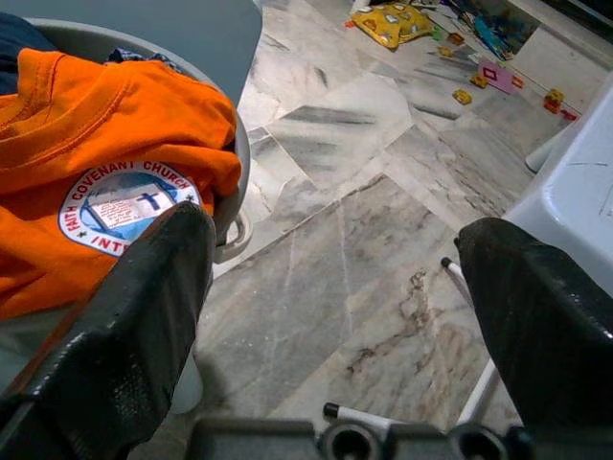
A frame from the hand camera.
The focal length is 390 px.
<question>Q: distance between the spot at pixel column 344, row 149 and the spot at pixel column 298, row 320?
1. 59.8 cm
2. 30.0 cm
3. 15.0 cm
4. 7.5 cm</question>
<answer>1</answer>
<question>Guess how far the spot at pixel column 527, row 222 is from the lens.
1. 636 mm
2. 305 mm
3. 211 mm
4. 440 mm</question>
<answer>3</answer>
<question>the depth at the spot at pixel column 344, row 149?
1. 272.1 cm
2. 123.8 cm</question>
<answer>2</answer>
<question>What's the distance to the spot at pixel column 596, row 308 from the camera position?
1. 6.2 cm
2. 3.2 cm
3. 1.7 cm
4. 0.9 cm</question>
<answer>1</answer>
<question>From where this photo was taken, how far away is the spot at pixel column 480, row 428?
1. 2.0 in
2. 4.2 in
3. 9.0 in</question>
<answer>1</answer>
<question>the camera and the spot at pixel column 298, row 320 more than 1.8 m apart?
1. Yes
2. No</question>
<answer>2</answer>
